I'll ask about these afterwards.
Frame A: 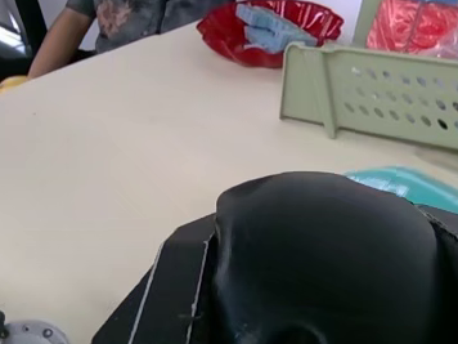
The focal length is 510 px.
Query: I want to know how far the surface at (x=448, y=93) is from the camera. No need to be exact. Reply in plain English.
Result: About 51 cm from the camera.
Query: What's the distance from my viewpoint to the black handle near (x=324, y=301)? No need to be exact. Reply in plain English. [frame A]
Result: The black handle near (x=324, y=301) sits about 6 cm away.
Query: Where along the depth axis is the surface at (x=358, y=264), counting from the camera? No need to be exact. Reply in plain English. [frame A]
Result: Roughly 6 cm.
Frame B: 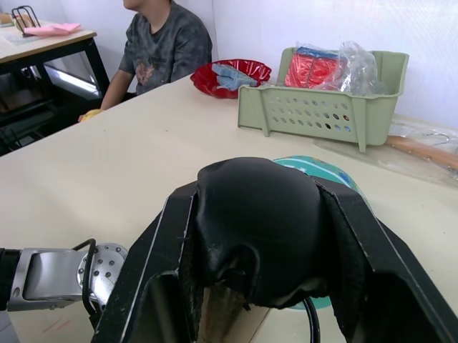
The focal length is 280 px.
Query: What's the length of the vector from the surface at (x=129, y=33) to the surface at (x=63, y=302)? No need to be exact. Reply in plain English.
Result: Somewhere around 126 cm.
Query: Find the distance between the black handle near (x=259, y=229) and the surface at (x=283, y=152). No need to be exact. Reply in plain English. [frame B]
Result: About 51 cm apart.
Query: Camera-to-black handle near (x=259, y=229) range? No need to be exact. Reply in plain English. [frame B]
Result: Around 6 cm.
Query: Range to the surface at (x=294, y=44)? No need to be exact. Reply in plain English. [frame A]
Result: 58 cm from the camera.
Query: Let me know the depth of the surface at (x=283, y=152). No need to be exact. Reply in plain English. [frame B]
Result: That's 56 cm.
